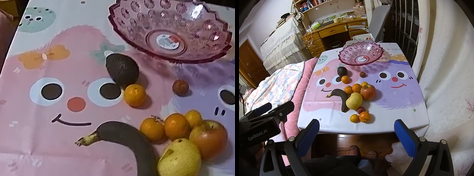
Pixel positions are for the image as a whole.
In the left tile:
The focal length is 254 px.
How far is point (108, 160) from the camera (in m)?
0.405
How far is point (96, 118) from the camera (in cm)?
44.7
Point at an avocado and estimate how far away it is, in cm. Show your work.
Pixel: (121, 68)
Edge pixels: (109, 76), (135, 61)
Size in pixels = √((135 - 109)² + (76 - 61)²) = 30 px
Actual size ≈ 5.4 cm
Depth = focal length × actual size / size in pixels = 254 × 5.4 / 30 = 45.7 cm
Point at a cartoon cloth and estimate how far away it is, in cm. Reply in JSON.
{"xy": [40, 174], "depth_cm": 38.9}
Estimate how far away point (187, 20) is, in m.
0.575
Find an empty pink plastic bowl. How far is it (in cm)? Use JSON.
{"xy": [171, 31], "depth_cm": 58.2}
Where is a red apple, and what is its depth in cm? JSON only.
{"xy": [208, 138], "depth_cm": 37.1}
